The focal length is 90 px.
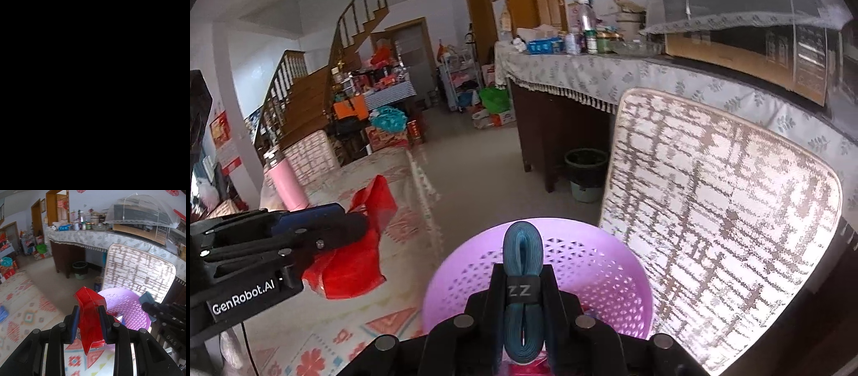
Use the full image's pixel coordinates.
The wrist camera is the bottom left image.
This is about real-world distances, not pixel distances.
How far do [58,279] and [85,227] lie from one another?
1.08 meters

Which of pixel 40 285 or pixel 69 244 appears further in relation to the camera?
pixel 40 285

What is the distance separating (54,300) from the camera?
121.9cm

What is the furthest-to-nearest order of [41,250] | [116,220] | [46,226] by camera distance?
[41,250]
[46,226]
[116,220]

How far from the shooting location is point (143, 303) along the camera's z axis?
0.15 metres

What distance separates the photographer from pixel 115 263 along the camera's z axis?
48.3 centimetres

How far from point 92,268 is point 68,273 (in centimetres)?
51.5

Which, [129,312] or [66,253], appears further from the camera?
[66,253]

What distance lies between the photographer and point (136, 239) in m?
0.59

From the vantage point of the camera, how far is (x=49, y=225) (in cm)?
187.4

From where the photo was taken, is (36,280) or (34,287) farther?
(36,280)

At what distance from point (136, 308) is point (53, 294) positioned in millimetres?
1279

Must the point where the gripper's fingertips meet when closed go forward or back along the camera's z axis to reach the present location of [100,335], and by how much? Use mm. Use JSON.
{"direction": "back", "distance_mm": 36}

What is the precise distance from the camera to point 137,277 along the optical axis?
1.436 feet

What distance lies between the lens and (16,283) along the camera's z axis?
36.8 cm

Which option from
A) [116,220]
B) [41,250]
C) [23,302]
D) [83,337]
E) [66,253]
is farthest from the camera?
[41,250]

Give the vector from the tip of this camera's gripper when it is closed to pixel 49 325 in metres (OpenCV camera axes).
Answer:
(-0.126, 0.091, 0.091)

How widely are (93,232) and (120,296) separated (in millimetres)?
720

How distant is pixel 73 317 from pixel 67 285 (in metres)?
1.43

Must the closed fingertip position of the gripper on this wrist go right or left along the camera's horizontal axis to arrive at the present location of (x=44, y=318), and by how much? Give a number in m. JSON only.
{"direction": "left", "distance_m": 0.151}

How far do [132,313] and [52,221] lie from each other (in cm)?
276.8

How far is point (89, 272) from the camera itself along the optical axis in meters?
1.74

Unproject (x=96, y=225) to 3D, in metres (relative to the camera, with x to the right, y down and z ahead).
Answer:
(0.055, -0.716, 0.919)

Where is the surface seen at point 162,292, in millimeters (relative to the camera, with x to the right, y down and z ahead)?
(387, 48, 376)

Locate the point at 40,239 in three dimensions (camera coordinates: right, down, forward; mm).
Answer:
(-1987, -1664, 2612)

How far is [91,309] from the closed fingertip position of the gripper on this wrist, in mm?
10

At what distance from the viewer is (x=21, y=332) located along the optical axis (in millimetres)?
182
